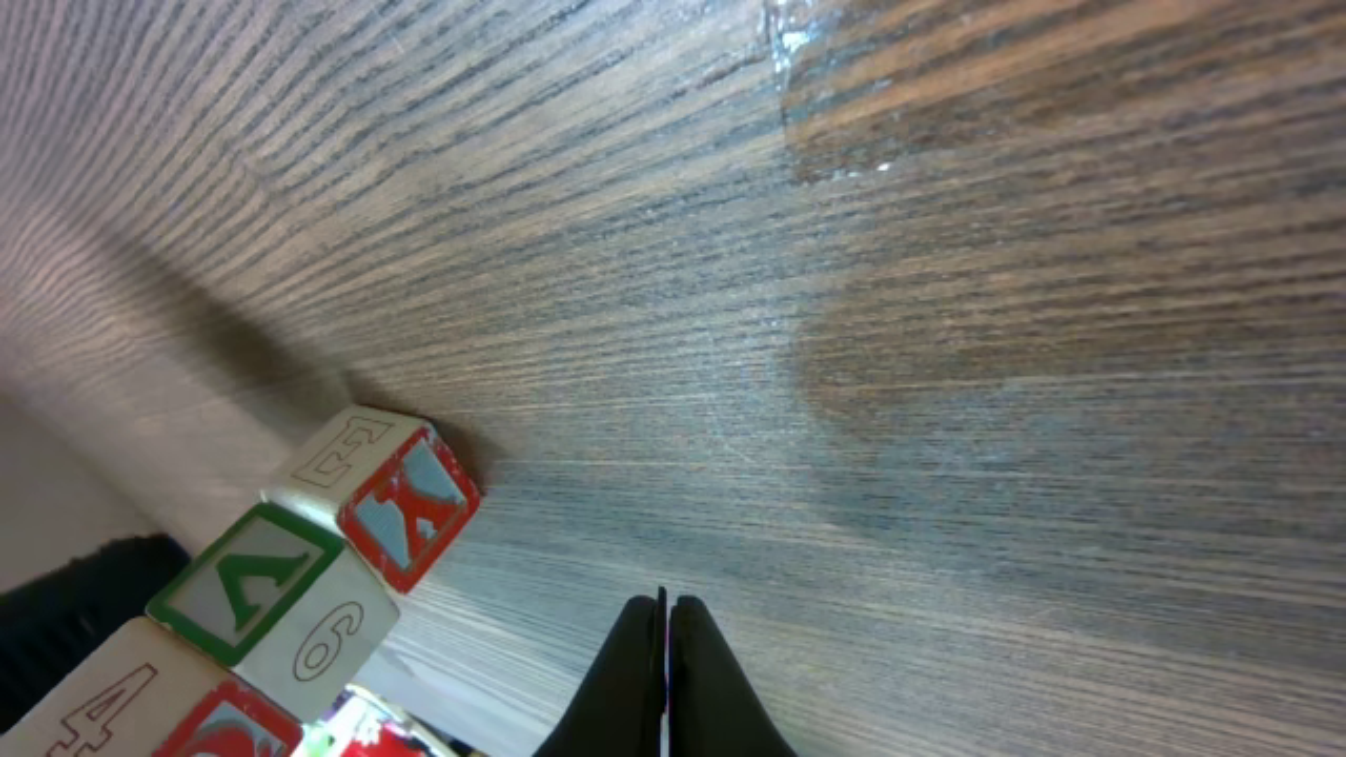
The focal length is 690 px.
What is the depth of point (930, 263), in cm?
6.9
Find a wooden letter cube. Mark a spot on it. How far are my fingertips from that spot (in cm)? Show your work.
Where the fingertips would meet: pixel (665, 627), depth ~ 9.5 cm
Wooden letter cube: pixel (278, 602), depth ~ 13.1 cm
Ahead = object depth - fingertip depth = 13.1 - 9.5 = 3.6 cm
Right of the fingertips ~ -7.5 cm
Down from the fingertips ~ 0.9 cm
Straight-line distance = sqrt(ahead**2 + right**2 + down**2) = sqrt(3.6**2 + (-7.5)**2 + 0.9**2) = 8.4 cm
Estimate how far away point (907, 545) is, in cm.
10.2
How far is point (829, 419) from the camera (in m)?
0.092
